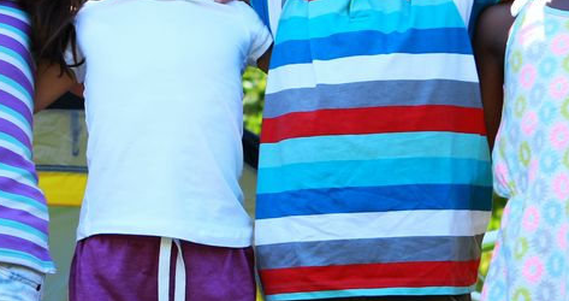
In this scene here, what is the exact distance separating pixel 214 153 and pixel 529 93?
54 centimetres

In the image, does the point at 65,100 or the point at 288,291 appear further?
the point at 65,100

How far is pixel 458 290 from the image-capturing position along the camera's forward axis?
2.37 metres

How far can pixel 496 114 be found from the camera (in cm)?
249

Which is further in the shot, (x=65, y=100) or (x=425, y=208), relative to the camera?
(x=65, y=100)

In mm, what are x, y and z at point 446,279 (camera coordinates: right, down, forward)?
(273, 218, 2351)

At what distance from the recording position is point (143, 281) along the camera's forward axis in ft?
7.54

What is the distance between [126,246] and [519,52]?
0.75m

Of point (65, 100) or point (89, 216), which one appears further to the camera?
point (65, 100)

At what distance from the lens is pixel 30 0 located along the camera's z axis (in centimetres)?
249

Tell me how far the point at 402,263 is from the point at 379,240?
5cm

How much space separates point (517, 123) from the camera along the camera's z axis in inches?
92.3

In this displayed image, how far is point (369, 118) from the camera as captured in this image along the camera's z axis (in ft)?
7.81

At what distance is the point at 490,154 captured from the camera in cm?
248

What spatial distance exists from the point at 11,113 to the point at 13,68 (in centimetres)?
9

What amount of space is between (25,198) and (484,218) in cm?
80

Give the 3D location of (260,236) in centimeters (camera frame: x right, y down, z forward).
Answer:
(-4, 15, 240)

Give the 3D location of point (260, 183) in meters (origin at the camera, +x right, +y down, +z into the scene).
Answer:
(-0.04, 0.06, 2.44)

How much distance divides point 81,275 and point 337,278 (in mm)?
436

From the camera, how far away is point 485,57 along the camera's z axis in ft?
8.16

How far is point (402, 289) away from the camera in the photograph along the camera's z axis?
2.33 m
